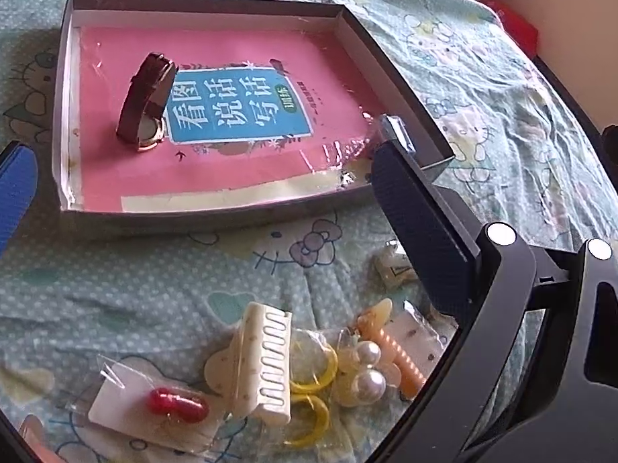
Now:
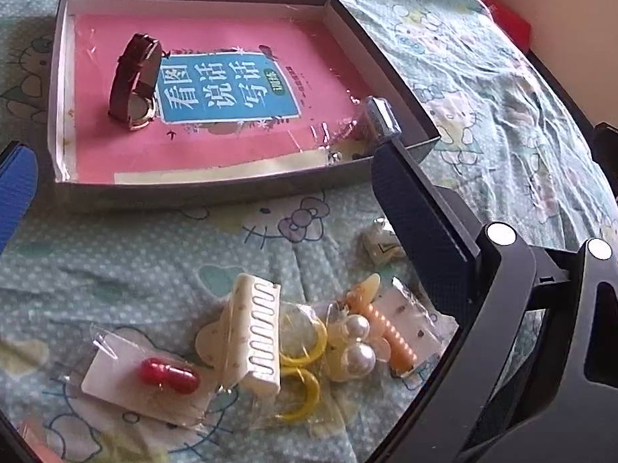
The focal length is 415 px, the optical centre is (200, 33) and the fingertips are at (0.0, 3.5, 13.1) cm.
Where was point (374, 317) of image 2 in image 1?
[385, 343]
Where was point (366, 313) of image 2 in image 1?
[377, 338]
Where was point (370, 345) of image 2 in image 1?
[381, 371]
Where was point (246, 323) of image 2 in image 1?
[256, 354]
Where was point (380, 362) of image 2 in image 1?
[390, 387]
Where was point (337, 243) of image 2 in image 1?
[349, 266]
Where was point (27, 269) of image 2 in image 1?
[32, 297]
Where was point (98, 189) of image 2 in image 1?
[105, 217]
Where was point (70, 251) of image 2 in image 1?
[76, 279]
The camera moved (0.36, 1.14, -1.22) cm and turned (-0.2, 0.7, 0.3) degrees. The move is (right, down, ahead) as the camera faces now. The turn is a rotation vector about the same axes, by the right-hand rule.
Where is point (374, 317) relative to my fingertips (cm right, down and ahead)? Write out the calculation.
Match in image 1: (385, 343)
Lens distortion: too large to triangulate
Depth by eye ≈ 19.7 cm
Right of the camera ≈ 10.9 cm
Down from the camera ≈ 17.8 cm
Offset = (right, down, depth) − fingertips = (10.9, 17.8, 19.7) − (0.0, 3.5, 13.1) = (10.9, 14.3, 6.6) cm
Would closing now pinch that exact spot? no
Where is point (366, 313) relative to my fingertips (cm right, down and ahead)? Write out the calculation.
Match in image 1: (377, 338)
Lens distortion: too large to triangulate
Depth by eye ≈ 20.1 cm
Right of the camera ≈ 10.4 cm
Down from the camera ≈ 17.6 cm
Offset = (right, down, depth) − fingertips = (10.4, 17.6, 20.1) − (0.0, 3.5, 13.1) = (10.4, 14.1, 7.0) cm
Would closing now pinch that exact spot? no
